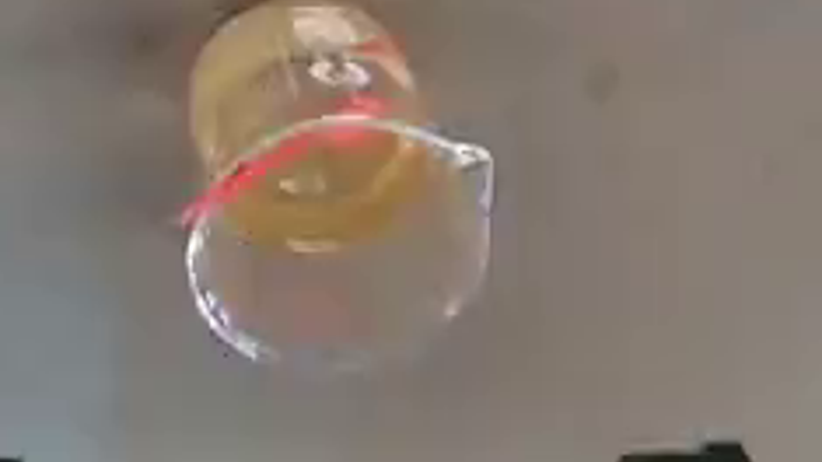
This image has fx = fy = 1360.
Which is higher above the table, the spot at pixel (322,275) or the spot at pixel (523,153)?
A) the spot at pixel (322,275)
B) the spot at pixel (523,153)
A
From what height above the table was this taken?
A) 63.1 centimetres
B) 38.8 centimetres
B
